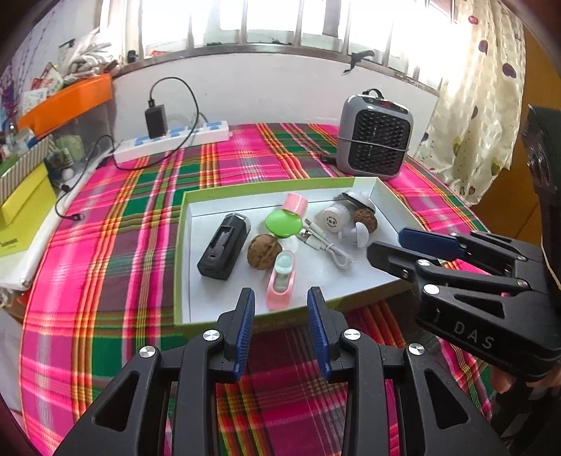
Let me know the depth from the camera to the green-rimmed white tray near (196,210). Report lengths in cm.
The camera is 22.8 cm from the green-rimmed white tray near (196,210).

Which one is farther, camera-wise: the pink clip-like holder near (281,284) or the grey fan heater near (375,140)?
I'd go with the grey fan heater.

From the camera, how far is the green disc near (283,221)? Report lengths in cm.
19.0 cm, roughly.

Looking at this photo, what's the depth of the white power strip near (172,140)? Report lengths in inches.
I'd say 13.9 in.

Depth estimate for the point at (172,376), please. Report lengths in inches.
The depth is 2.5 in.

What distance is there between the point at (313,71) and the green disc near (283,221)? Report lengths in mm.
roughly 504 mm

